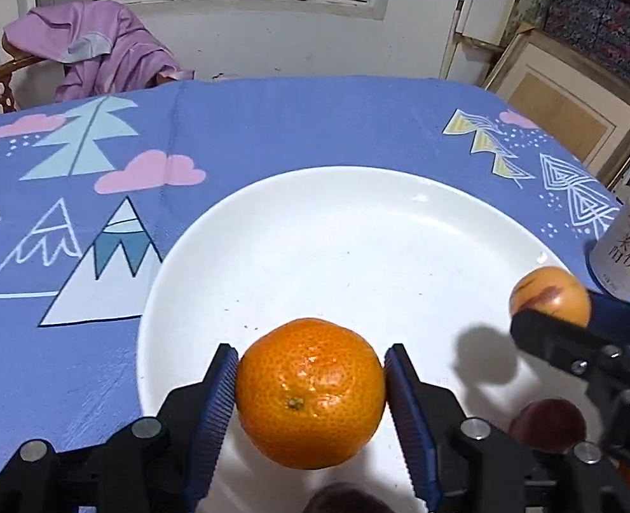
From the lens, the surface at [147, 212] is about 248 millimeters away.
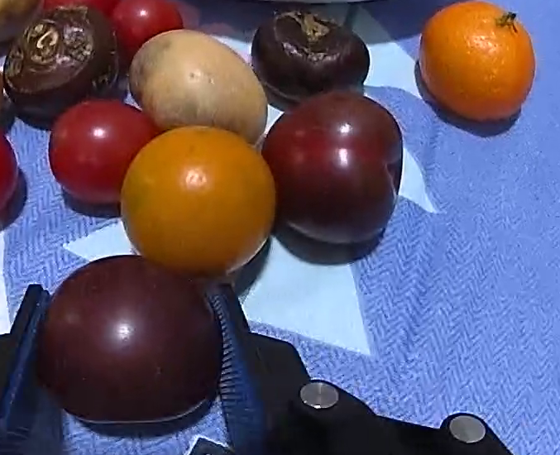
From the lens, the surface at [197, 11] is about 199 millimeters away.
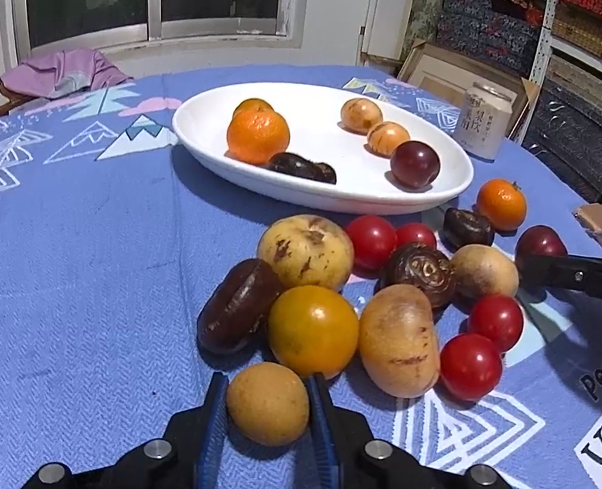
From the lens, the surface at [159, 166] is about 262 millimeters away.
